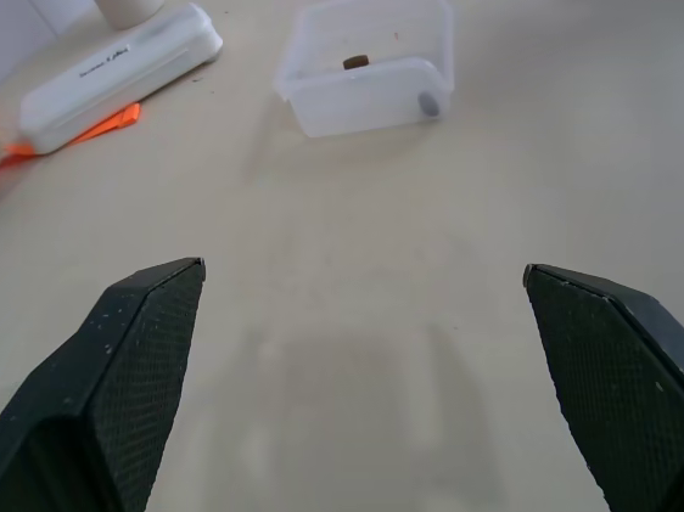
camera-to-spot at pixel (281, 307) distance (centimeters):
23
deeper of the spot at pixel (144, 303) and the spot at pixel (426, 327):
spot at pixel (426, 327)
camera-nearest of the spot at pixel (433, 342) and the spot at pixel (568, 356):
spot at pixel (568, 356)
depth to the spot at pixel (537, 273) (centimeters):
10
